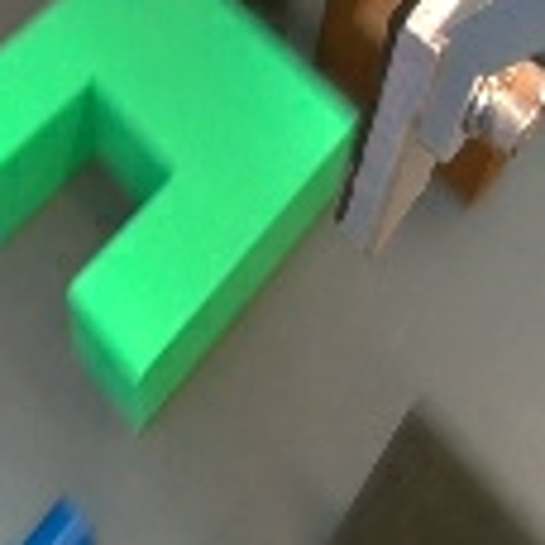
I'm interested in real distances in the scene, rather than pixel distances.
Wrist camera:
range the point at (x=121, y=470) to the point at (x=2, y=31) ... 0.145 meters
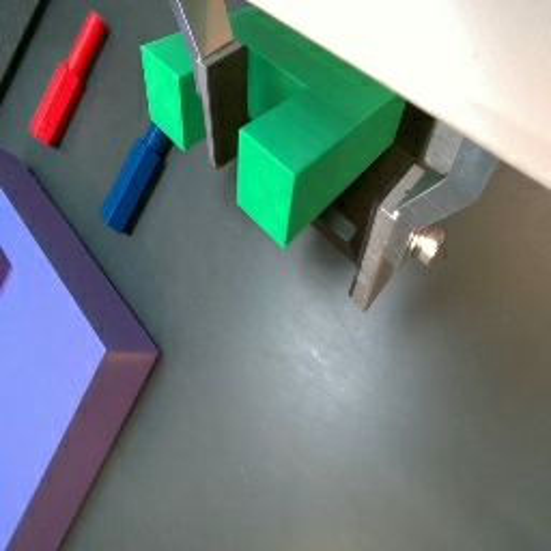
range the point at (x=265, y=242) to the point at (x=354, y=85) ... 0.094 meters
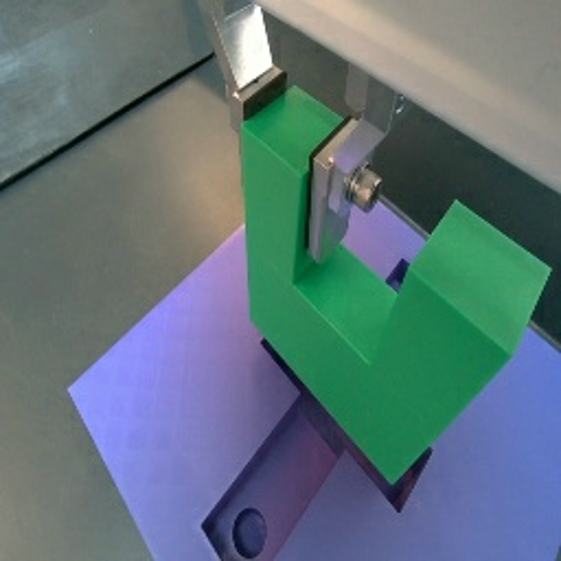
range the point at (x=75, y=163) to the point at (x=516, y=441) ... 0.420 meters
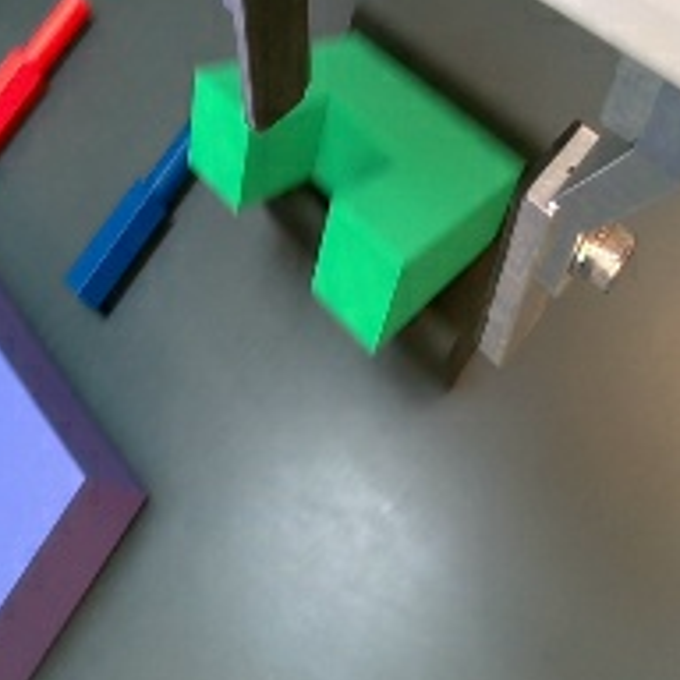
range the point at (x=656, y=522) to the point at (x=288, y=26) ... 0.205 meters
